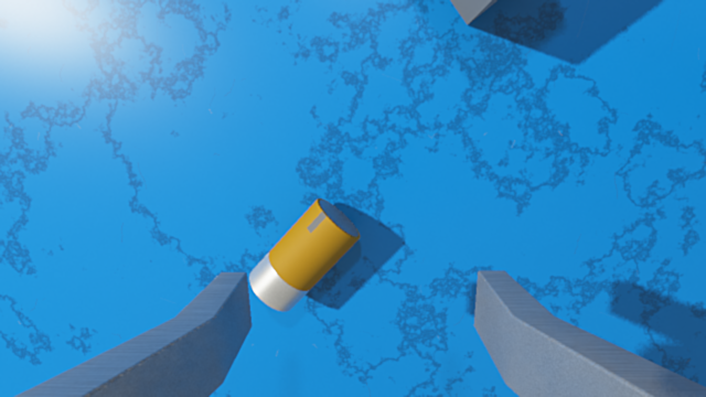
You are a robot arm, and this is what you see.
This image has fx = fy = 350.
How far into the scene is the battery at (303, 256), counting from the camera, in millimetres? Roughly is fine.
188 millimetres
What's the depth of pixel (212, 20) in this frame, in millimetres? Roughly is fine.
196 millimetres
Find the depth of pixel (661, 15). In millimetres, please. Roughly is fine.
187 millimetres
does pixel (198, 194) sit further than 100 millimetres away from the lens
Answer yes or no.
yes
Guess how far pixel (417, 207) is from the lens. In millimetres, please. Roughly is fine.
213 millimetres
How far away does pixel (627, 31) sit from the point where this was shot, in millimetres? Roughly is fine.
189 millimetres
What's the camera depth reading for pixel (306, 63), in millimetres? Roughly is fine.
199 millimetres
